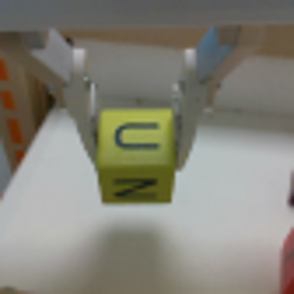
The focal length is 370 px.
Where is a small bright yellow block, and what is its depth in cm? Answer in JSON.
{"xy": [134, 159], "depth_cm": 19.5}
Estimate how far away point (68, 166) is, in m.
0.27
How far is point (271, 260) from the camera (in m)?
0.22
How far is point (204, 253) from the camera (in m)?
0.22
